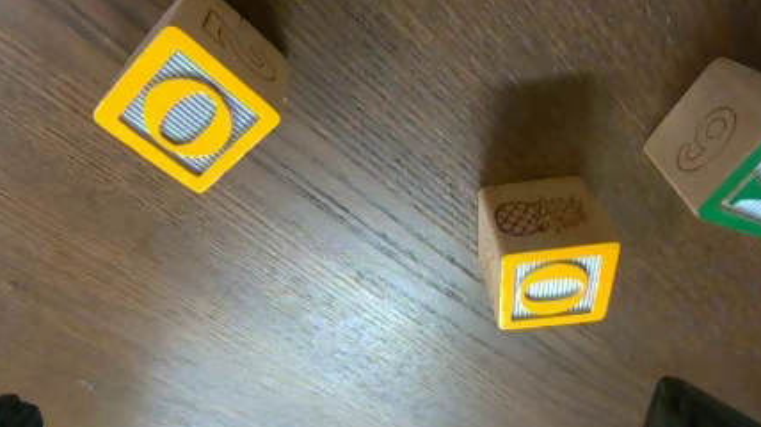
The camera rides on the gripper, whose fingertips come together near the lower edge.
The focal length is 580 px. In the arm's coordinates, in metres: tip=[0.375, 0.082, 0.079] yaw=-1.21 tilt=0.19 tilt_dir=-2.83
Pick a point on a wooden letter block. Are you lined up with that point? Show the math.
Wooden letter block: pixel (546, 230)
Spot straight below the gripper: (324, 152)
Offset right in the picture ≈ 0.060 m
Offset up in the picture ≈ -0.009 m
Picture right, in the arm's axes = (cos(yaw), sin(yaw)) = (cos(-1.21), sin(-1.21)) = (0.353, -0.936)
Picture up, in the arm's axes = (-sin(yaw), cos(yaw)) = (0.936, 0.353)
Move = offset right × picture right + offset up × picture up = 0.060 × (0.353, -0.936) + (-0.009) × (0.936, 0.353) = (0.013, -0.059) m
Goal = tip + move = (0.375, 0.082) + (0.013, -0.059) = (0.388, 0.023) m
Length of the move = √(0.013² + (-0.059)²) = 0.060 m
Lined up (within 0.02 m)? 0.060 ≥ 0.02, so no
